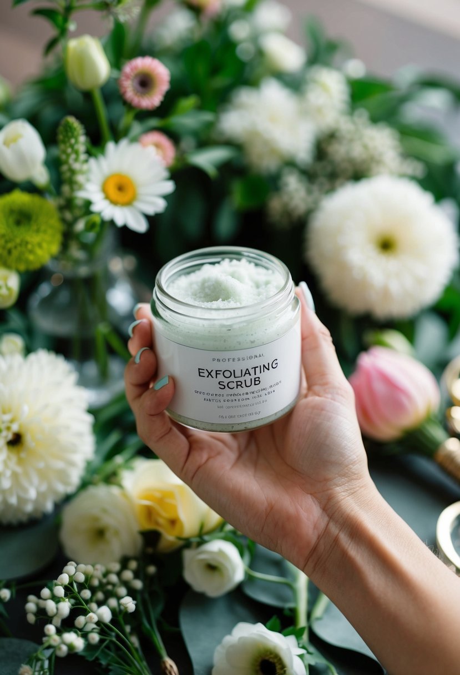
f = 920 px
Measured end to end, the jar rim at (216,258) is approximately 2.5 in.
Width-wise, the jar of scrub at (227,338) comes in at 2.6 in.
